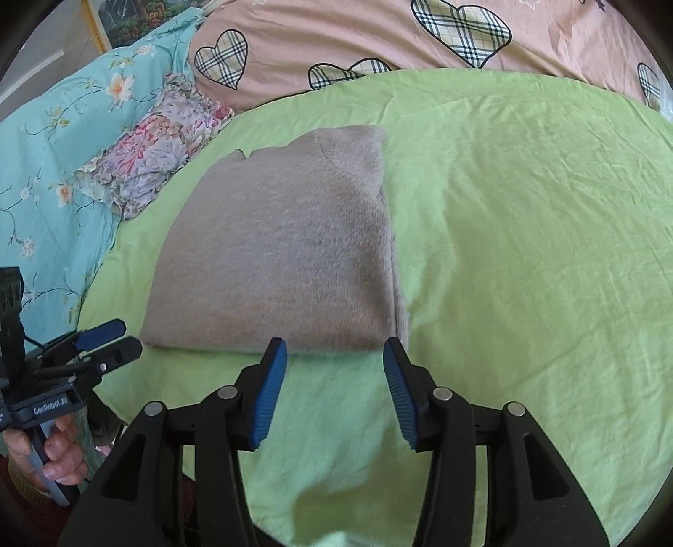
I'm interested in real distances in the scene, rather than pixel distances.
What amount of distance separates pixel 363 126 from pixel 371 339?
0.24 metres

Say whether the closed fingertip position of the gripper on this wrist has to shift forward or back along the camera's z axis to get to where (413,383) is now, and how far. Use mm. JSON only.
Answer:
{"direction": "back", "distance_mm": 47}

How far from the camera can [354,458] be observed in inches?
4.68

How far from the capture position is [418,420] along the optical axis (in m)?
0.07

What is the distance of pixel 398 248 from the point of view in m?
0.20

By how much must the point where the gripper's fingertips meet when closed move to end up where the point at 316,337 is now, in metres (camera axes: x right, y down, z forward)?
(-0.011, -0.003, 0.015)

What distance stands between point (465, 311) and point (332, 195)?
0.12 meters

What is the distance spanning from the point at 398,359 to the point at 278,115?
1.901 feet

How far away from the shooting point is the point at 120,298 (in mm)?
286

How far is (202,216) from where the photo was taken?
0.22 metres

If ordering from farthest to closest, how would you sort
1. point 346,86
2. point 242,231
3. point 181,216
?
point 346,86, point 181,216, point 242,231

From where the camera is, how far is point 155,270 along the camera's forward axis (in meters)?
0.21

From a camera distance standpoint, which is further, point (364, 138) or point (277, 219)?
point (364, 138)

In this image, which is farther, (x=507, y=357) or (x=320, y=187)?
(x=320, y=187)

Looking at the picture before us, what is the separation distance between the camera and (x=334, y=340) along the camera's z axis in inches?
5.57

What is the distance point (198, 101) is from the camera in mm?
570

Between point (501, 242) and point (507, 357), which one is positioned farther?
point (501, 242)

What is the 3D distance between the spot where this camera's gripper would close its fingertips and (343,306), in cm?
3.0

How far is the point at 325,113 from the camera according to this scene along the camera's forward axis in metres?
0.42

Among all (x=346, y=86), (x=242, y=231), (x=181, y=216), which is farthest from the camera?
(x=346, y=86)

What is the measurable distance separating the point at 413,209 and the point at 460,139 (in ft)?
0.55

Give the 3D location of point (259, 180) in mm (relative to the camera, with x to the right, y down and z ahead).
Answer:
(-67, -89, 218)

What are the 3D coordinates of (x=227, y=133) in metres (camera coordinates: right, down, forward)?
(-0.270, -0.368, 0.548)

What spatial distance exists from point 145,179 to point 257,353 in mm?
611

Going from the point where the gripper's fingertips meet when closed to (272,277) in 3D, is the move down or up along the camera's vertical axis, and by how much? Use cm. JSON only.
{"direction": "up", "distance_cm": 3.7}

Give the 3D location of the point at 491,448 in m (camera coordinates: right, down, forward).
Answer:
(0.052, 0.056, 0.060)

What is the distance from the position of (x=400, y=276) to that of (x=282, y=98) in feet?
1.97
